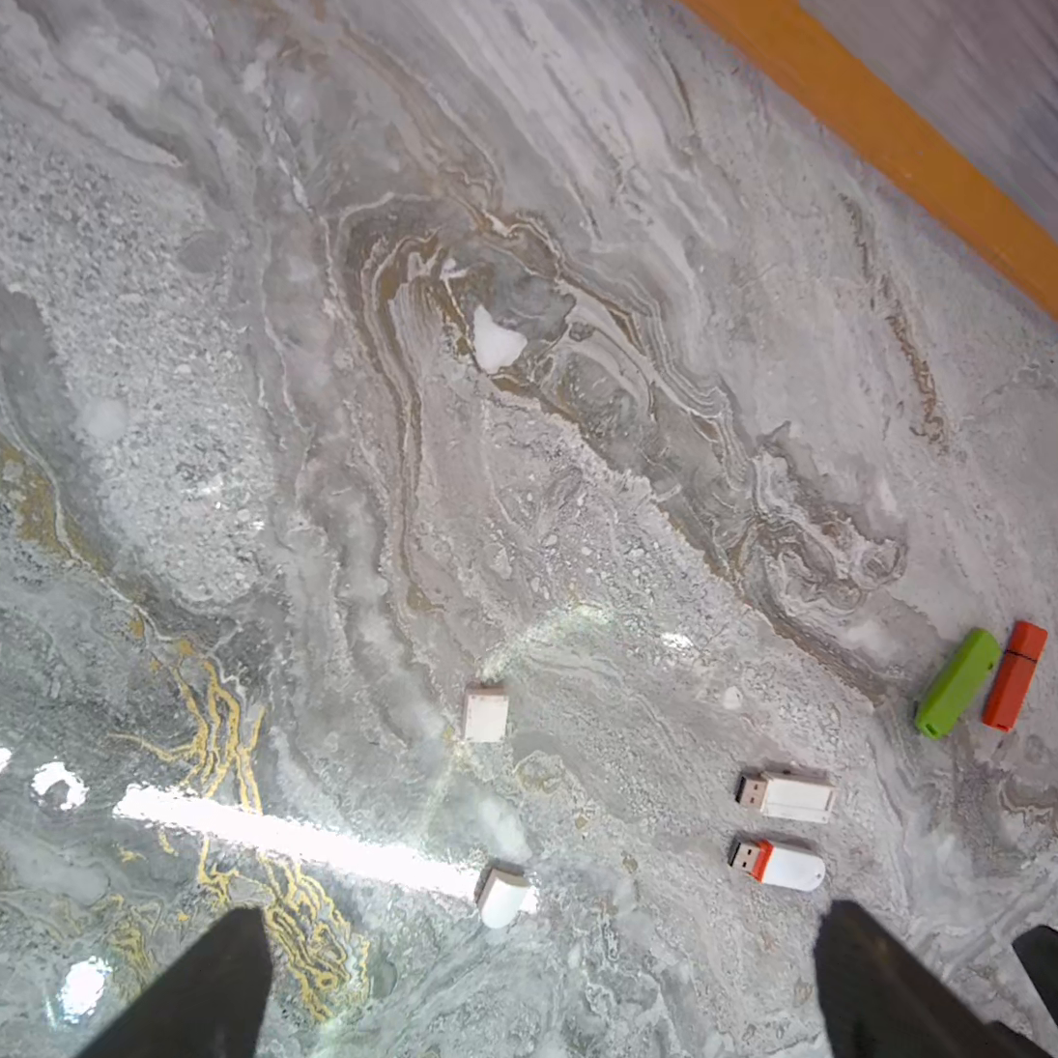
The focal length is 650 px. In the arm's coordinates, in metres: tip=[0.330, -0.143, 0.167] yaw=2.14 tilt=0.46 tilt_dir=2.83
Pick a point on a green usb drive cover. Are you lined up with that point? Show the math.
Green usb drive cover: at (973, 663)
Spot straight below the gripper: (393, 640)
Offset right in the picture ≈ 0.287 m
Offset up in the picture ≈ -0.039 m
Picture right, in the arm's axes = (cos(yaw), sin(yaw)) = (cos(2.14), sin(2.14)) = (-0.539, 0.842)
Picture up, in the arm's axes = (-sin(yaw), cos(yaw)) = (-0.842, -0.539)
Move = offset right × picture right + offset up × picture up = 0.287 × (-0.539, 0.842) + (-0.039) × (-0.842, -0.539) = (-0.122, 0.263) m
Target = tip + move = (0.330, -0.143) + (-0.122, 0.263) = (0.208, 0.120) m
Length of the move = √((-0.122)² + 0.263²) = 0.290 m
Lined up (within 0.02 m)? 0.290 ≥ 0.02, so no
